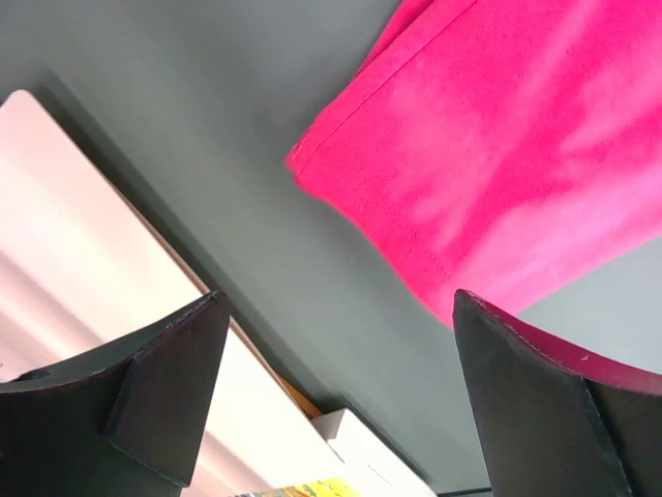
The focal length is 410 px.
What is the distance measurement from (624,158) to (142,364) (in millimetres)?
192

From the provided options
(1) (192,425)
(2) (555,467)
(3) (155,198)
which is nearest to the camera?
(2) (555,467)

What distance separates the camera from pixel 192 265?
26.9 cm

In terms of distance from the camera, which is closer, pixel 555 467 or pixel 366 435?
pixel 555 467

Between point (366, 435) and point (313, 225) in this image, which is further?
point (366, 435)

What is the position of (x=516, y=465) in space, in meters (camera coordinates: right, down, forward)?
(0.043, 0.051, 0.094)

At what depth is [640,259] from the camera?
0.195 m

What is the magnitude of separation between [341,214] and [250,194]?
0.174 feet

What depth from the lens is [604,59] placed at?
0.150m

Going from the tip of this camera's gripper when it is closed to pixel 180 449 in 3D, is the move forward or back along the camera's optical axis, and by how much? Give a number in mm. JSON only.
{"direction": "back", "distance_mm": 43}

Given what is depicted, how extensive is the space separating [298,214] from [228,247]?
57mm

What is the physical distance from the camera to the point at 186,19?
0.605 feet

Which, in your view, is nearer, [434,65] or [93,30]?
[434,65]

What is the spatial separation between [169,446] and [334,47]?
16.3 centimetres

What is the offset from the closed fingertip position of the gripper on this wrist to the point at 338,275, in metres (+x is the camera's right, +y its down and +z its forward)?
(0.001, -0.003, 0.096)

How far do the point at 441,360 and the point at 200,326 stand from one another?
0.616 ft

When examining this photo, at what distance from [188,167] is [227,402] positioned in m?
0.160

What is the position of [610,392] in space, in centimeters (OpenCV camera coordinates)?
(4.2, 2.2, 6.1)

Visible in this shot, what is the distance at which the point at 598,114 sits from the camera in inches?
6.32

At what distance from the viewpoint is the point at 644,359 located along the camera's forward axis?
0.227m

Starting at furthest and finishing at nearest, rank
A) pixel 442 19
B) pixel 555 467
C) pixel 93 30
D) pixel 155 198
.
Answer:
1. pixel 155 198
2. pixel 93 30
3. pixel 442 19
4. pixel 555 467

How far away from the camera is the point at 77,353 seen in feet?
0.928

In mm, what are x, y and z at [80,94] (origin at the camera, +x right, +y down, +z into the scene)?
(-141, -85, 220)

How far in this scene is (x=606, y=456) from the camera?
0.063 meters

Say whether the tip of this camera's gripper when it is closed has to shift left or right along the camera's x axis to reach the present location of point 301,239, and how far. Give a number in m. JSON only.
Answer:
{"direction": "left", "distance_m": 0.021}

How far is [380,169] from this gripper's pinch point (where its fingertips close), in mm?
76

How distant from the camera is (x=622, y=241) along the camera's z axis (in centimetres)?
18.9
